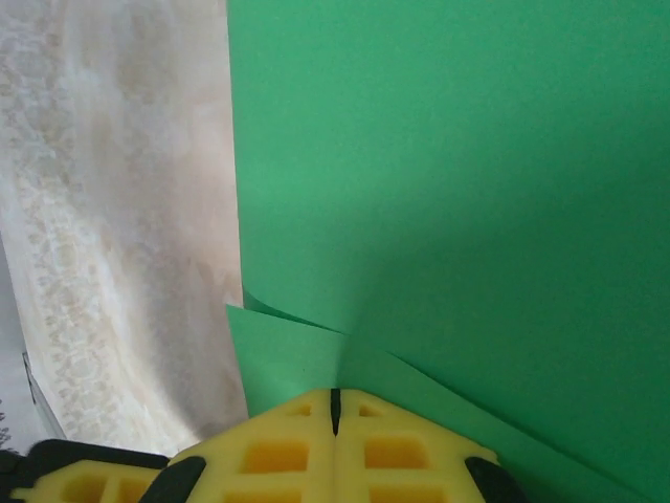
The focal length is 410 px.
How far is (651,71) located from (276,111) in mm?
68

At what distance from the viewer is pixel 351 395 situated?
0.281 feet

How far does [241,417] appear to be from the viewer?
0.441 ft

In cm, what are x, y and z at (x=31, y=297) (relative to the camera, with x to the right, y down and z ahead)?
(-29.4, 4.0, 39.5)

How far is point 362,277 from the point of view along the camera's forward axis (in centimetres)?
8.4

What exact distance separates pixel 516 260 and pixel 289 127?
0.06m

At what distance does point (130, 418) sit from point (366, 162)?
0.23 meters

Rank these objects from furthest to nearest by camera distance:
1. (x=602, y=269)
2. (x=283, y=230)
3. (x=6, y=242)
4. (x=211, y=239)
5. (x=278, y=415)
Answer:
(x=6, y=242)
(x=211, y=239)
(x=283, y=230)
(x=278, y=415)
(x=602, y=269)

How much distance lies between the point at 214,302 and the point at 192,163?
1.71 inches

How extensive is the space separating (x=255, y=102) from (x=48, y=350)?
0.41 meters

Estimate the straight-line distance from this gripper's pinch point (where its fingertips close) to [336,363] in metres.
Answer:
0.01

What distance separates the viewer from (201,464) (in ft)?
0.20

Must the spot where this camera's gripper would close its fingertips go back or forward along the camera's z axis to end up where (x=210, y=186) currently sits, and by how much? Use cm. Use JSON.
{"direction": "forward", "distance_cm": 2.5}

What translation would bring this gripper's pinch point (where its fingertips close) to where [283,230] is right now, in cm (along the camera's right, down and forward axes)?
(-1.3, -4.2, 0.5)

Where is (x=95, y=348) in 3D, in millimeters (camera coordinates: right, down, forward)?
(-150, 58, 256)

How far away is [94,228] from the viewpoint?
0.677 feet

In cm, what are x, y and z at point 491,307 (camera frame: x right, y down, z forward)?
(2.5, 0.8, 6.5)

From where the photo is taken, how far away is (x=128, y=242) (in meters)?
0.18

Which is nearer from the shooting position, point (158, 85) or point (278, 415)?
point (278, 415)

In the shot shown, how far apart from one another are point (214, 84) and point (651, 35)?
0.09 m

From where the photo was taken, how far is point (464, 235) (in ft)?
0.22

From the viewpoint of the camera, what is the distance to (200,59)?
0.11 m

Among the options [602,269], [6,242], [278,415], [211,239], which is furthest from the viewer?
[6,242]

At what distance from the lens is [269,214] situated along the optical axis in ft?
0.33

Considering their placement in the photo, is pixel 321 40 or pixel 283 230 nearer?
pixel 321 40

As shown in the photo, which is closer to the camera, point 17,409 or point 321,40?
point 321,40

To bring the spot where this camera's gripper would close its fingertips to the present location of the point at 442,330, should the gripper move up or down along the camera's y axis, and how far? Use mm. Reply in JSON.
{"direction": "up", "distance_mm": 22}
